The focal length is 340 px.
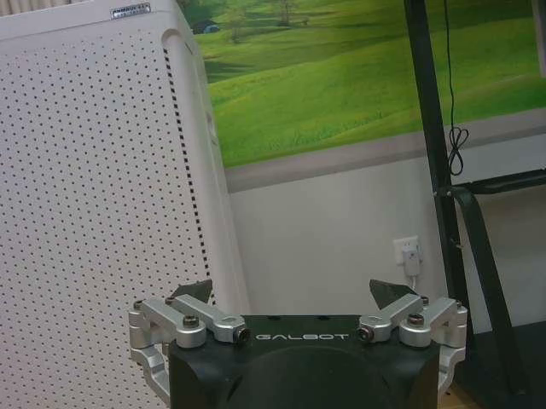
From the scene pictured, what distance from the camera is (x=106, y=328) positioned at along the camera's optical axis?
0.611m

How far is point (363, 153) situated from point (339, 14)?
452 millimetres

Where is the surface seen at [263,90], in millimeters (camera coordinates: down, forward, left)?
(-384, 1094, 35)

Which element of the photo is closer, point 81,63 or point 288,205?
point 81,63

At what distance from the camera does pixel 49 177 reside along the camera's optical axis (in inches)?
23.48

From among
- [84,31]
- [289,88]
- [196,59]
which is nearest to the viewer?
[84,31]

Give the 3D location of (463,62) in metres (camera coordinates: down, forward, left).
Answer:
(-0.472, 1.074, -0.612)

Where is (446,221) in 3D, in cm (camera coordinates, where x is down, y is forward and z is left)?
(3.6, 96.7, -49.9)

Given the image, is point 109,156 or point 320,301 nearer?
point 109,156

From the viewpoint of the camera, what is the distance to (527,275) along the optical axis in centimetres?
111.6

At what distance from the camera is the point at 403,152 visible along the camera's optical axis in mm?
1097

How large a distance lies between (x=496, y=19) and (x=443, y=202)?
2.090 ft

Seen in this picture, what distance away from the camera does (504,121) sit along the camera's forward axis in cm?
108.4

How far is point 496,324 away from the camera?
2.668 feet

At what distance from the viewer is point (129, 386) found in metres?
0.617

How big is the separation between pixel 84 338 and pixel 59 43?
530mm

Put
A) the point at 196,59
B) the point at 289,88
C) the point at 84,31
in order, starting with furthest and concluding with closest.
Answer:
the point at 289,88 → the point at 196,59 → the point at 84,31

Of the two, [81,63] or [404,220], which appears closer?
[81,63]

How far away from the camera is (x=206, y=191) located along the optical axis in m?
0.617

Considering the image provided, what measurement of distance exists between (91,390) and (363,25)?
1.211 meters

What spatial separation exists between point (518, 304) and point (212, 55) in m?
1.315

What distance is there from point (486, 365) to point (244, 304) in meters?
0.703

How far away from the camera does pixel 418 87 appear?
966 mm
